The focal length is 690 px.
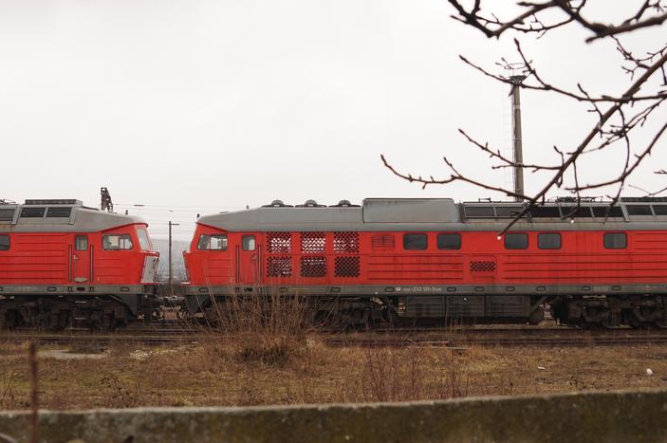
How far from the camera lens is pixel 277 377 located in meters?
11.0

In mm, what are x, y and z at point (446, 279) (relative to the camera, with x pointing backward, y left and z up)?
(-19214, -3088, -1600)

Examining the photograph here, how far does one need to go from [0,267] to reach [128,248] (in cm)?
371

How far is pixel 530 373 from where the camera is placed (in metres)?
11.7

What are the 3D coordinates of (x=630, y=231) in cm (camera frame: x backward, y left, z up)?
(-1967, -821, -29)

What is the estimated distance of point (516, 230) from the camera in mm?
19513

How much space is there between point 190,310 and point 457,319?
297 inches

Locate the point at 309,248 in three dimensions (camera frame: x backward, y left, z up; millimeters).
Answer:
(-19076, 679, -741)

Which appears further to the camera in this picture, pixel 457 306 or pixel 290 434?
pixel 457 306

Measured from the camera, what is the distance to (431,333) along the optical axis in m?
17.6

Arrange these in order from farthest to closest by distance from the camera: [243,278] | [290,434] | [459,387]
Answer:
[243,278] → [459,387] → [290,434]

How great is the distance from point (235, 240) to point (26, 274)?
6.36 metres

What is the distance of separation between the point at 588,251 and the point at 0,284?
16.8 metres

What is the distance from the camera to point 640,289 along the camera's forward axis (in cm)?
1969

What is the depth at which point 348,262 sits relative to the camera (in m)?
19.0

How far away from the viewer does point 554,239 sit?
19.5 m

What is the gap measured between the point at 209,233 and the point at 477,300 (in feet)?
25.3

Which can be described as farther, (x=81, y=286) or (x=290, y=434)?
(x=81, y=286)

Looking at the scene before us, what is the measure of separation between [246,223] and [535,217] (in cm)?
798

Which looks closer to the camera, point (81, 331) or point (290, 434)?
point (290, 434)

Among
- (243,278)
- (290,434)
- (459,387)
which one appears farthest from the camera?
(243,278)

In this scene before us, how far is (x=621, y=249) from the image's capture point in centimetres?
1966

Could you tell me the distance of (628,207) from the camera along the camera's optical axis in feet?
66.4
